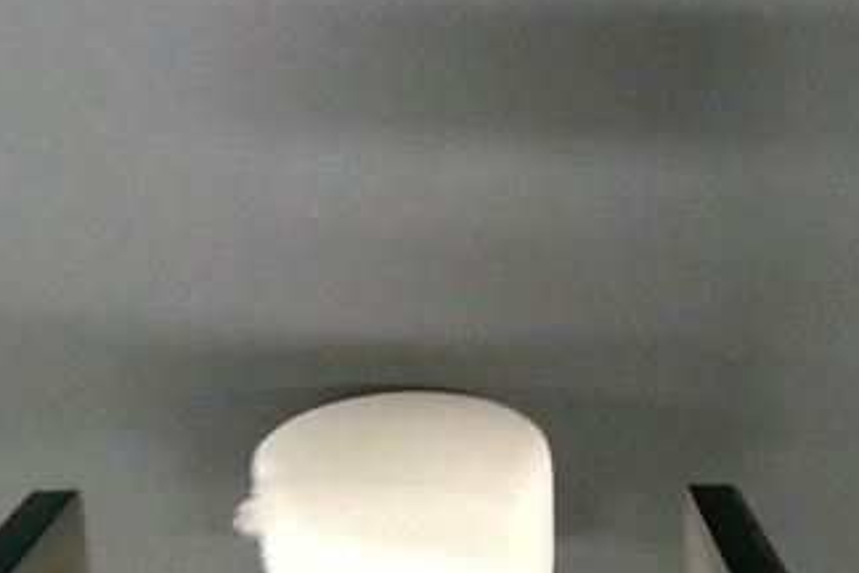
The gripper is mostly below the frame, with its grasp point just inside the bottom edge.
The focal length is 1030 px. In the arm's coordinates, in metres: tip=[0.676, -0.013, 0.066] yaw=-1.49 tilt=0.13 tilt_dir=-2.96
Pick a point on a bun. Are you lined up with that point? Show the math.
Bun: at (406, 505)
Where the gripper would land: (404, 362)
Error right in the image ~ 0.002 m
Error up in the image ~ -0.014 m
Image right, in the arm's axes = (cos(yaw), sin(yaw)) = (cos(-1.49), sin(-1.49)) = (0.081, -0.997)
Image up, in the arm's axes = (-sin(yaw), cos(yaw)) = (0.997, 0.081)
Move = error right * image right + error up * image up = 0.002 * (0.081, -0.997) + (-0.014) * (0.997, 0.081) = (-0.014, -0.003) m
New position = tip + move = (0.676, -0.013) + (-0.014, -0.003) = (0.662, -0.016) m
Distance to move = sqrt((-0.014)**2 + (-0.003)**2) = 0.014 m
Lined up (within 0.02 m)? 0.014 < 0.02, so yes
